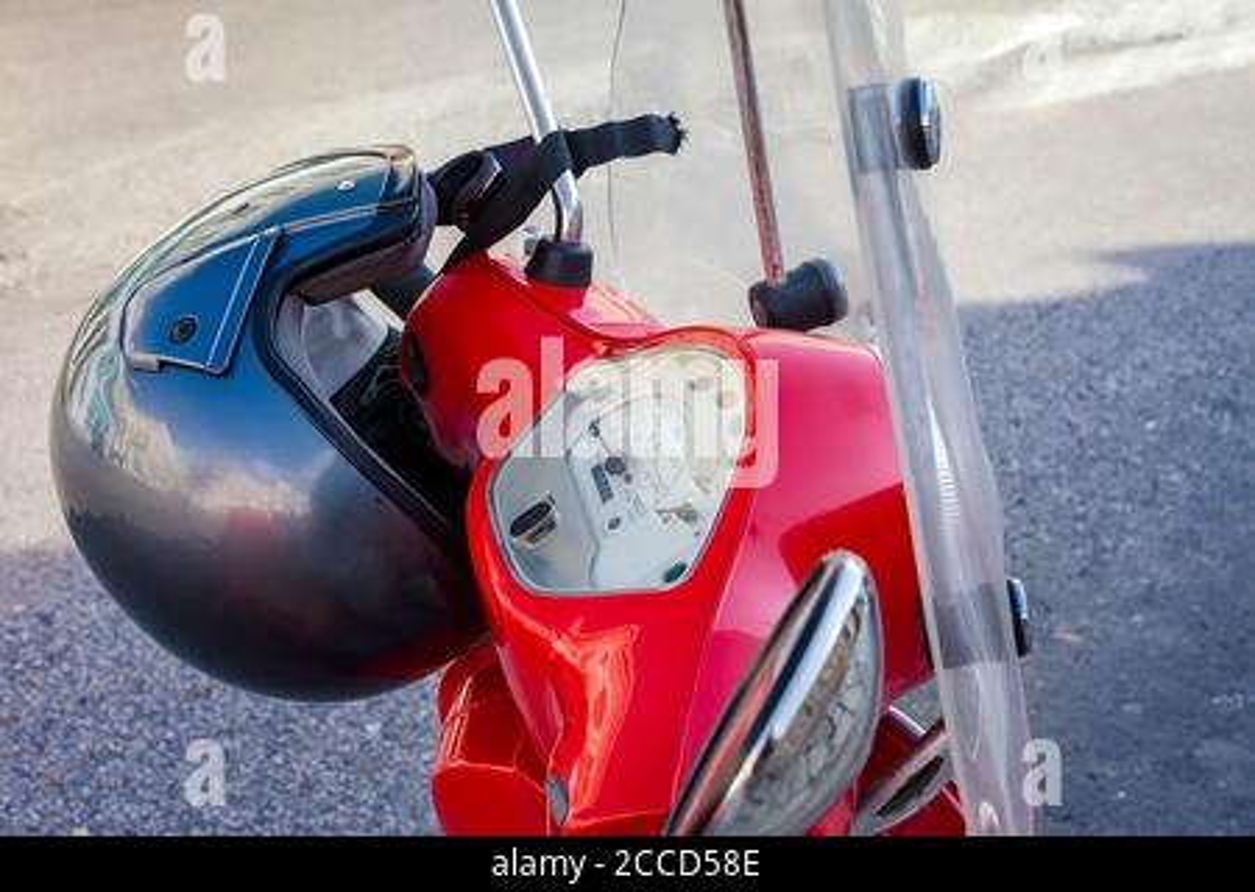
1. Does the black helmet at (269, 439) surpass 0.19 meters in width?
Yes.
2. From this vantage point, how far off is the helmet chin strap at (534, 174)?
Its depth is about 1.48 meters.
